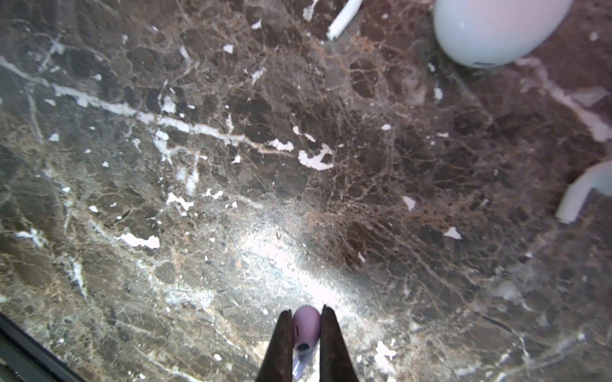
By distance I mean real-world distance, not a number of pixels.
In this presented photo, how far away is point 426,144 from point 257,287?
0.13m

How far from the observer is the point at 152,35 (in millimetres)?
133

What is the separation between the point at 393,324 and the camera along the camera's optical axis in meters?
0.13

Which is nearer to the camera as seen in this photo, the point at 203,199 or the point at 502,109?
the point at 502,109

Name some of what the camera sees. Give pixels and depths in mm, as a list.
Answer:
- closed white case [497, 29]: 89 mm

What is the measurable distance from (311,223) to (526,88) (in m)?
0.12

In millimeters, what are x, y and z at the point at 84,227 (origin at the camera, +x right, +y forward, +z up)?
(-165, 161, -21)

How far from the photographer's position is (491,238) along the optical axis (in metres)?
0.12

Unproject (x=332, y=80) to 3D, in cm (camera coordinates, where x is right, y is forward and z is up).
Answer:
(1.6, 11.9, 6.1)

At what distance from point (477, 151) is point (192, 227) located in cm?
17.4

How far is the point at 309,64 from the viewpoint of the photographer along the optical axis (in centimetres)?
12.0

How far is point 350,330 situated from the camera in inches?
5.36

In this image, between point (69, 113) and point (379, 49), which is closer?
point (379, 49)

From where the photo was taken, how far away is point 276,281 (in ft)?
0.46

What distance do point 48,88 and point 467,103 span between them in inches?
10.50

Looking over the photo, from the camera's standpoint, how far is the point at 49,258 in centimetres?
17.1

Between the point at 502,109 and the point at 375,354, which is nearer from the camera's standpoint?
the point at 502,109

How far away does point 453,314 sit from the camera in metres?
0.12
